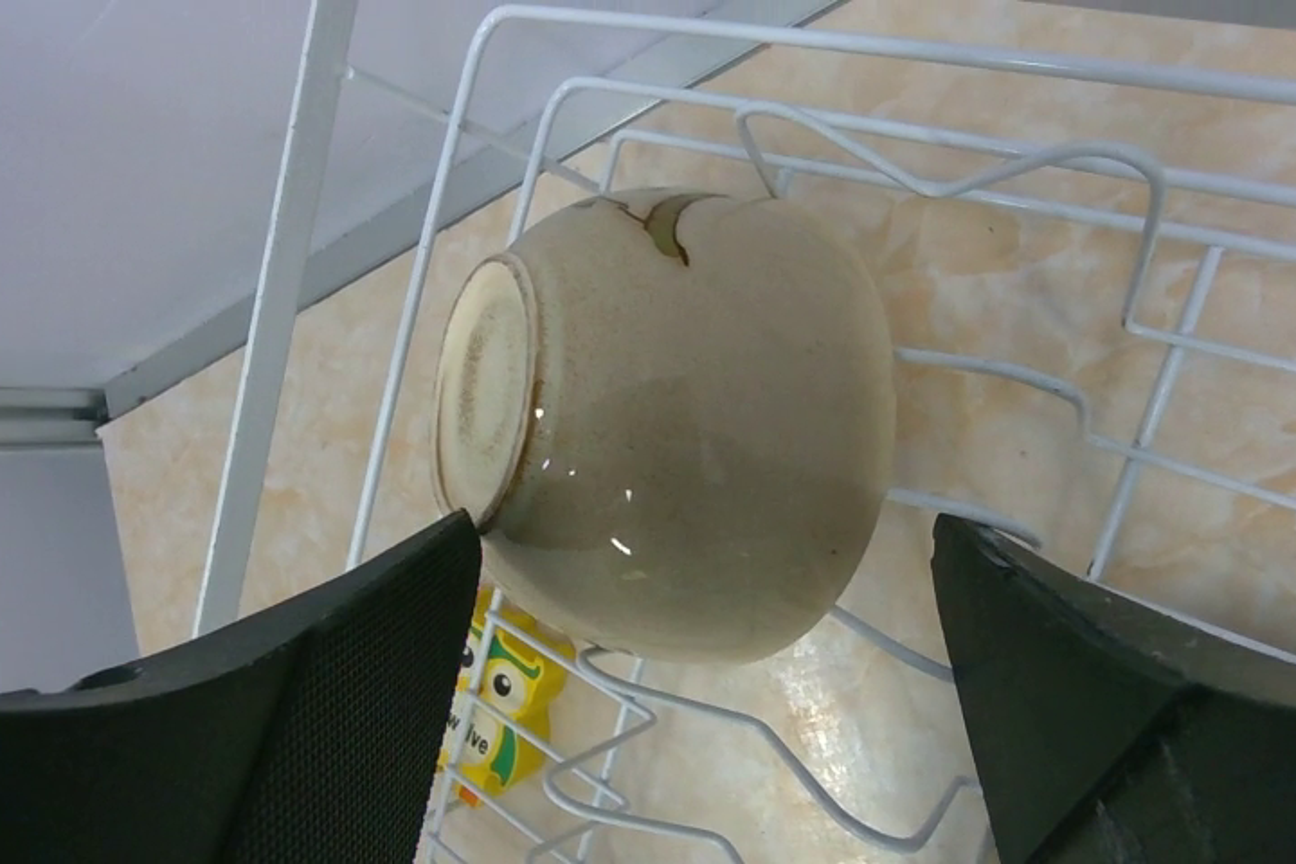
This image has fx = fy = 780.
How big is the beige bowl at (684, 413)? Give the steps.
Physical span ≈ 9.3 cm
Edge pixels: (648, 656), (680, 187)
Apparent span = sqrt((680 - 648)^2 + (656 - 187)^2) = 470 px
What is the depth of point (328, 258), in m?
0.347
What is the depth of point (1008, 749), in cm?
11.3
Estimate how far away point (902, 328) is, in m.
0.229
